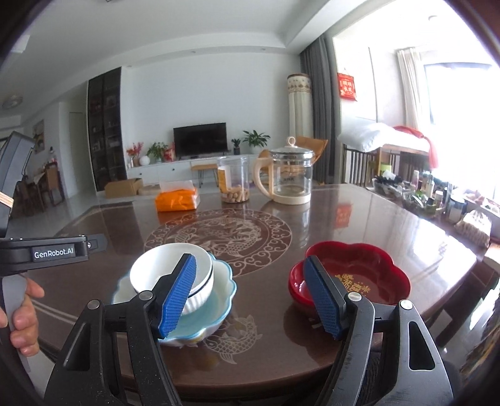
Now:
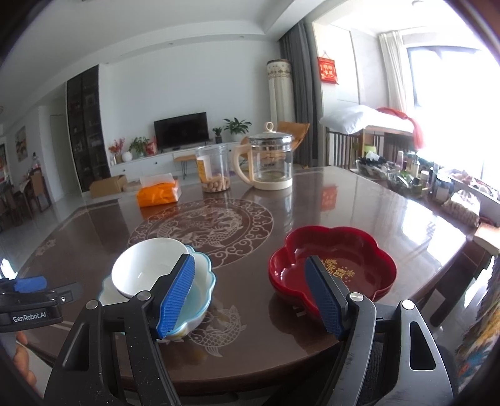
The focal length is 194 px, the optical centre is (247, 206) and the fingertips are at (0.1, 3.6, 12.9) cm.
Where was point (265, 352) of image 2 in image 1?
[278, 362]
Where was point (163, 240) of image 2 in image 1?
[184, 245]
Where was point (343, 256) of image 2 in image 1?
[359, 272]
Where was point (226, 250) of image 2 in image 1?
[244, 261]
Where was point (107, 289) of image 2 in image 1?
[122, 291]
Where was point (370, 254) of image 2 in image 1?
[385, 271]
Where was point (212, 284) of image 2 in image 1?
[232, 293]
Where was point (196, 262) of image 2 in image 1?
[215, 269]
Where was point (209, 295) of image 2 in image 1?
[229, 303]
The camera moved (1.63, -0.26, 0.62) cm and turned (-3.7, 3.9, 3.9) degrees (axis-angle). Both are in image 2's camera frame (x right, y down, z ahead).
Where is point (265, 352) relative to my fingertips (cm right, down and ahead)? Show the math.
Match in image 1: (278, 362)
Lens distortion: too large to triangulate
Estimated depth ≈ 17.9 cm
Right of the camera ≈ 2.1 cm
Down from the camera ≈ 17.2 cm
From the fingertips = (right, down, depth) - fingertips = (2.1, 17.2, 17.9) - (0.1, 3.6, 12.9) = (2.0, 13.6, 5.0) cm
Between the fingers? no
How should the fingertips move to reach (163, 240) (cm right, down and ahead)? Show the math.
Match in image 1: (184, 245)
Lens distortion: too large to triangulate
Estimated depth ≈ 27.0 cm
Right of the camera ≈ -12.7 cm
Down from the camera ≈ 5.1 cm
From the fingertips = (right, down, depth) - fingertips = (-12.7, 5.1, 27.0) - (0.1, 3.6, 12.9) = (-12.8, 1.5, 14.1) cm
Between the fingers? no
